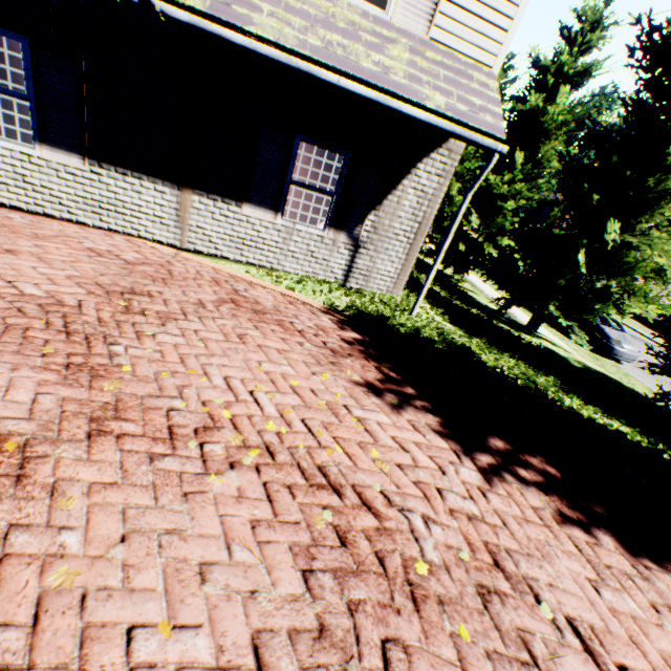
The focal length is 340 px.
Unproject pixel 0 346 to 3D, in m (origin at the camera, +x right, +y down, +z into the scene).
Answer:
(-3.20, 0.11, 3.21)

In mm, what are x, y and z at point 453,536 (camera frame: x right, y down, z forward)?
(956, 1627, 2719)

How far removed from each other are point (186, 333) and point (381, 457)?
9.08 feet

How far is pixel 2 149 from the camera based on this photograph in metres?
5.49

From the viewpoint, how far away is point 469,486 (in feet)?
10.6

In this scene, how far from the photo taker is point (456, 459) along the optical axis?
3508 millimetres

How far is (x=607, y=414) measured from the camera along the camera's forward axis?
6.74m

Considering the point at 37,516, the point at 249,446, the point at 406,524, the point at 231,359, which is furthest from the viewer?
the point at 231,359

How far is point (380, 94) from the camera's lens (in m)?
4.61

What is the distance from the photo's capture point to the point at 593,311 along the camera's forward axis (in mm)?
9531

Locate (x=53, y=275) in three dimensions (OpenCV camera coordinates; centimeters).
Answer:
(-383, -82, 457)

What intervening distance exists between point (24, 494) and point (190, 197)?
18.0 ft

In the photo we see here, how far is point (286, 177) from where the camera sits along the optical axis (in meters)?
6.27

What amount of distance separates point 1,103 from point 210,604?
477 inches

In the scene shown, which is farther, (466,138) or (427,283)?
(427,283)

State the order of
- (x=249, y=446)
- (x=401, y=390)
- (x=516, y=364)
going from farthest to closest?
(x=516, y=364) > (x=401, y=390) > (x=249, y=446)

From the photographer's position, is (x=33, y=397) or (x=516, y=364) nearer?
(x=33, y=397)

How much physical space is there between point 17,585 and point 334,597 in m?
1.73

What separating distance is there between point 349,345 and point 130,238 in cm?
480

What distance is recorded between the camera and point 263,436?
3.08 metres

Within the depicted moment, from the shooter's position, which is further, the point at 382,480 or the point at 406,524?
the point at 382,480

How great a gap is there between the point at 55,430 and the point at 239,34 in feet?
16.3

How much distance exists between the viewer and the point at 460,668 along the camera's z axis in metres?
1.98
